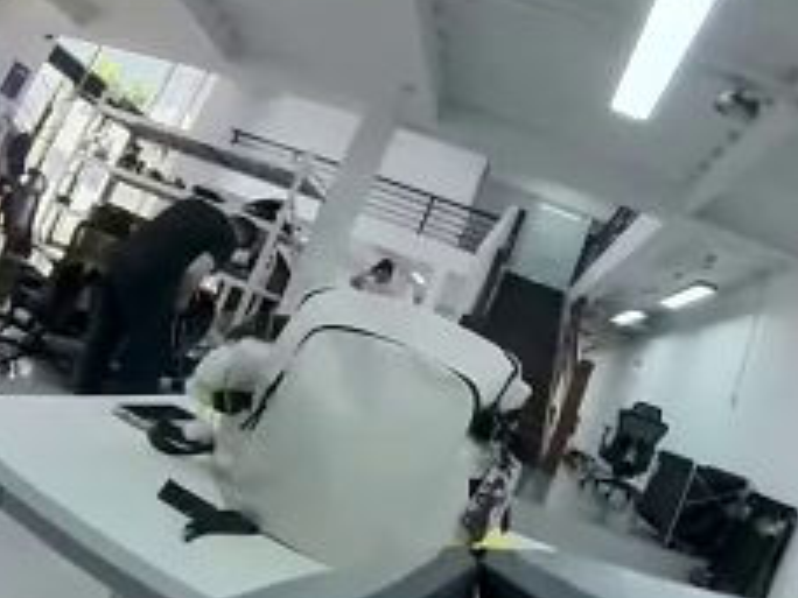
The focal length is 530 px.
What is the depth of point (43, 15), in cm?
371.9
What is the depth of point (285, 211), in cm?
324.2
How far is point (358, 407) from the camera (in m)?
0.594
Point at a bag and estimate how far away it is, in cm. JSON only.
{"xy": [351, 459], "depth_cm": 57.1}
